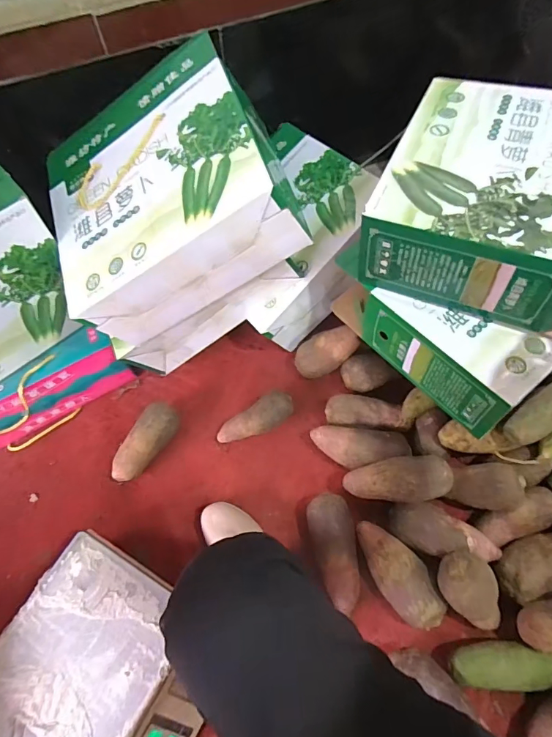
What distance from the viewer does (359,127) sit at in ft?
3.71

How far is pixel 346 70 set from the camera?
3.466ft

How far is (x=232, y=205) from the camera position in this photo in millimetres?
548

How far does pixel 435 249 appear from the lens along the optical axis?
0.56m

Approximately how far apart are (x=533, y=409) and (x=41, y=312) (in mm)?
822

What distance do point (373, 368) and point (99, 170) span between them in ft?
1.91

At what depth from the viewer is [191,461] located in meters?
0.83

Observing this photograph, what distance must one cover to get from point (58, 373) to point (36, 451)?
18.5 cm

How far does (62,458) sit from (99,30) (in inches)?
28.93

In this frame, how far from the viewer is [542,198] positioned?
555mm

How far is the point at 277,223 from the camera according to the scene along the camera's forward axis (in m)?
0.59

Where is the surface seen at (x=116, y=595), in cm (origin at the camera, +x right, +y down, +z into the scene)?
(-23.6, 33.4, 63.4)

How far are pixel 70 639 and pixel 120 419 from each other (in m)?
0.40

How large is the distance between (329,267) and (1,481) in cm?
74.7

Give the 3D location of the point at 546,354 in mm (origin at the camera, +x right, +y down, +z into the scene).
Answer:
(374, -19, 595)

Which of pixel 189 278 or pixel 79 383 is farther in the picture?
pixel 79 383

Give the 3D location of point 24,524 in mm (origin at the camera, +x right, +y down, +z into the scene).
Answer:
(-457, 284, 781)

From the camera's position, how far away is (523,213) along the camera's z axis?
21.40 inches

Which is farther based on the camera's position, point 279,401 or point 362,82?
point 362,82

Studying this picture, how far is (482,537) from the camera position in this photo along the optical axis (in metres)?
0.69

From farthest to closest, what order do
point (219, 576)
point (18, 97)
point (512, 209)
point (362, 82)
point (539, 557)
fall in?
point (362, 82)
point (18, 97)
point (539, 557)
point (512, 209)
point (219, 576)

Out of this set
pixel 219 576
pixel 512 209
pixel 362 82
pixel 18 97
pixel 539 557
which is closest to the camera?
pixel 219 576
